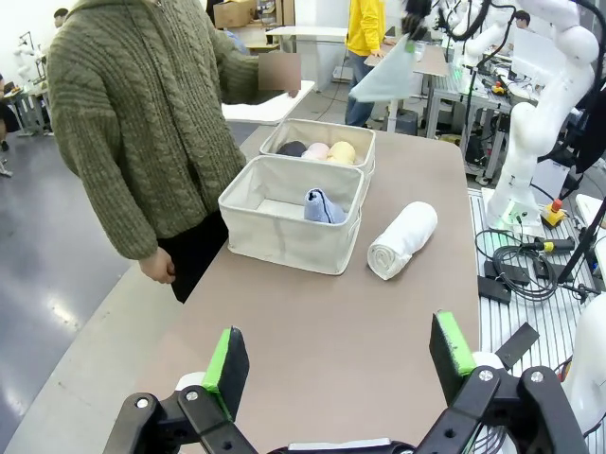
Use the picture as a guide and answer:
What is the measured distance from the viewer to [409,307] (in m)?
0.66

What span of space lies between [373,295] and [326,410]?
0.850 ft

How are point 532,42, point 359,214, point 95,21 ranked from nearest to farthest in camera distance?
point 95,21
point 359,214
point 532,42

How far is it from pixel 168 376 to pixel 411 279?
1.731ft

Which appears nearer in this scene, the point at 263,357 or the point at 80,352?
the point at 263,357

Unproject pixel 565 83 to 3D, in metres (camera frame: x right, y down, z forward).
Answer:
(0.724, -0.404, 0.674)

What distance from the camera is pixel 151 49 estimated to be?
559 millimetres

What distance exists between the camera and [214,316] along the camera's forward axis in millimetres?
651

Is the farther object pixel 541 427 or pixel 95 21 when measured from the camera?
pixel 95 21

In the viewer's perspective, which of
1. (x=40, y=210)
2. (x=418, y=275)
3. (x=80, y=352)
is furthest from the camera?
(x=40, y=210)

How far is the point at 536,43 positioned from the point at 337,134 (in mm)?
2285

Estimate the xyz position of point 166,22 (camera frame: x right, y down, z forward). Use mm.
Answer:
(-273, -424, 568)

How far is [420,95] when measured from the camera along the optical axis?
341.1cm

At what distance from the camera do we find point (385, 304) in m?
0.67

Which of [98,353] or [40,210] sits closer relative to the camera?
[98,353]

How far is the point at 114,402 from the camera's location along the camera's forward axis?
1.28m

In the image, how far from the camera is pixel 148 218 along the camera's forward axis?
0.72 m

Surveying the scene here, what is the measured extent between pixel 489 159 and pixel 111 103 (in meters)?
2.69

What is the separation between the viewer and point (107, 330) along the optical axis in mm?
1588

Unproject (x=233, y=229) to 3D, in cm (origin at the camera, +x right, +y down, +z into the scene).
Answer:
(-14.5, -0.4, 72.9)

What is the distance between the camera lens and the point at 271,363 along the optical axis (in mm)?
576

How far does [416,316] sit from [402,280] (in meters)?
0.10

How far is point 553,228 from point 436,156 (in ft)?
1.70
